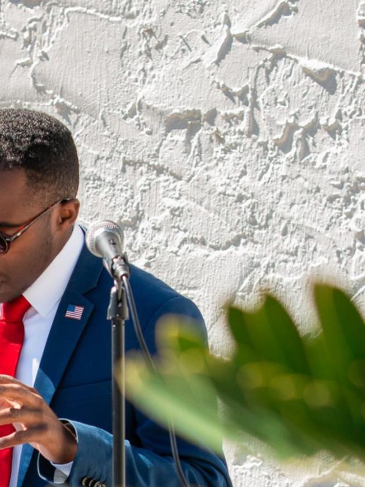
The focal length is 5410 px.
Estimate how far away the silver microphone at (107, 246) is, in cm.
641.3
